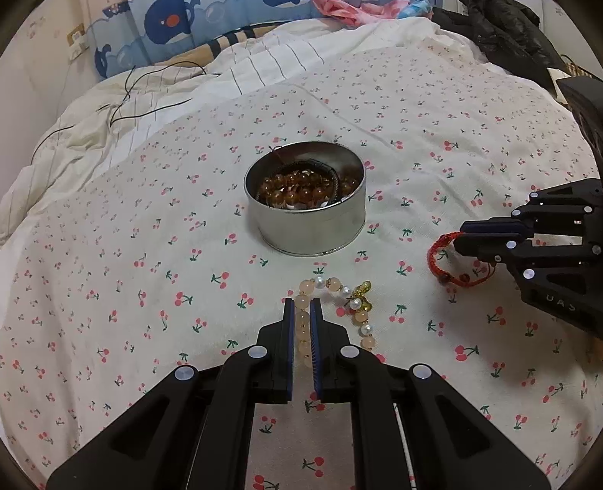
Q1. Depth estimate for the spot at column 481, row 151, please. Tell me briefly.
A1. Roughly 19.9 cm.

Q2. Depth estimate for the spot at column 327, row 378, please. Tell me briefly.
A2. Roughly 6.8 cm.

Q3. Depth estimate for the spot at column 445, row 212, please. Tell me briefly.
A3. Roughly 17.6 cm.

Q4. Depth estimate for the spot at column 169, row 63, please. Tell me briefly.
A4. Roughly 56.5 cm.

